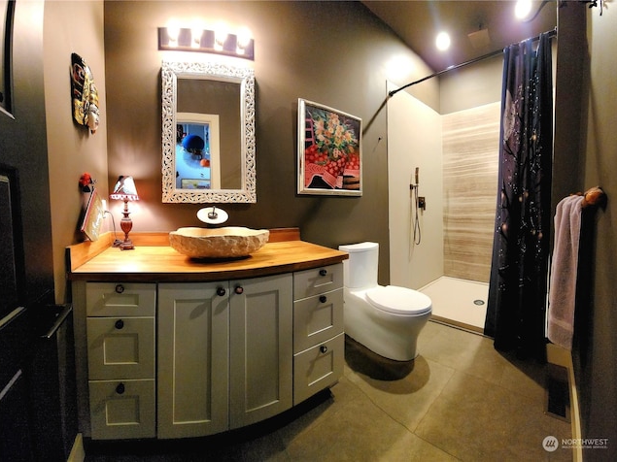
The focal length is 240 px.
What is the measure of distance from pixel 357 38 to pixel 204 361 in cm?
262

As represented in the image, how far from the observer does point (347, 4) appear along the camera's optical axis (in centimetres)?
200

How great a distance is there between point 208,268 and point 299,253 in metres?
0.50

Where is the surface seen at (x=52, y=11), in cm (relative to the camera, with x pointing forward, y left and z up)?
(94, 102, 87)

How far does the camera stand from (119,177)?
4.52 ft

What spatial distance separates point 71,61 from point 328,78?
5.15 feet

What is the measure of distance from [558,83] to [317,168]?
5.12ft

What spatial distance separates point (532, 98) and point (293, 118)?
1.74 metres

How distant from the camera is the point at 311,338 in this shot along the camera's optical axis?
1.24m

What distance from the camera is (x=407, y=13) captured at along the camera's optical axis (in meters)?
2.18

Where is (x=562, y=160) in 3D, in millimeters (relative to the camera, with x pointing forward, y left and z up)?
(1472, -1556, 432)

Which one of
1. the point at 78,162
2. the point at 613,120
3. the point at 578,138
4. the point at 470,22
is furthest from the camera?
the point at 470,22

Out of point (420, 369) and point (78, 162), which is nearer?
point (78, 162)

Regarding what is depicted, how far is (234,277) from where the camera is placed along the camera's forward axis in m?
1.03

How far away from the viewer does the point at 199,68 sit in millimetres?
1508

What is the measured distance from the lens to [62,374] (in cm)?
89

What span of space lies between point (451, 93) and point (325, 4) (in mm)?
2104

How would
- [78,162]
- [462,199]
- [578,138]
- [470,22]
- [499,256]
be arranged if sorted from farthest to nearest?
1. [462,199]
2. [470,22]
3. [499,256]
4. [578,138]
5. [78,162]

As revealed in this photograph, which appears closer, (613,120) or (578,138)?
(613,120)

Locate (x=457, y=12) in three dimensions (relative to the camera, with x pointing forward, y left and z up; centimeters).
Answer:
(217, -135, 199)

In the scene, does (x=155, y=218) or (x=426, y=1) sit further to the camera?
(x=426, y=1)

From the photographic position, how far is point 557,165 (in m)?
1.49

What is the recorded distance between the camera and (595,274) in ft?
2.87
